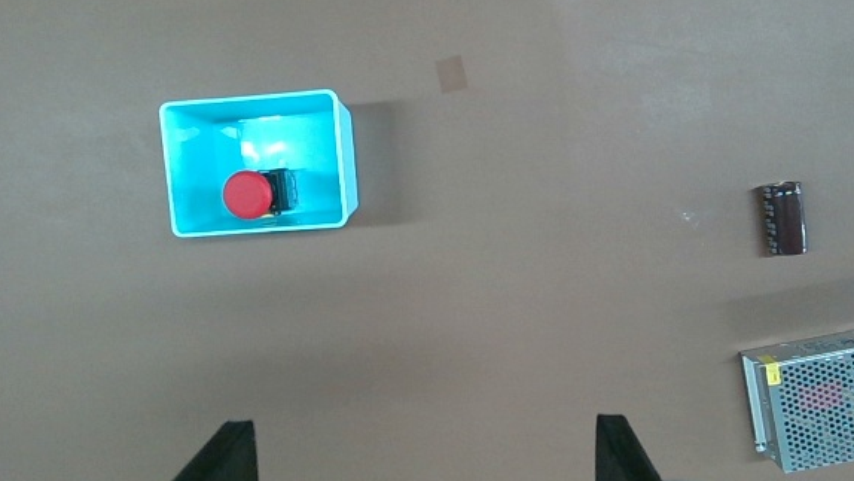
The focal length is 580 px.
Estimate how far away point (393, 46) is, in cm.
51.4
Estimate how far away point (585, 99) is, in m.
0.51
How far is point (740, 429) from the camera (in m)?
0.53
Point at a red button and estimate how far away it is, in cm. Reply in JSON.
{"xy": [247, 192], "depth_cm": 44.9}
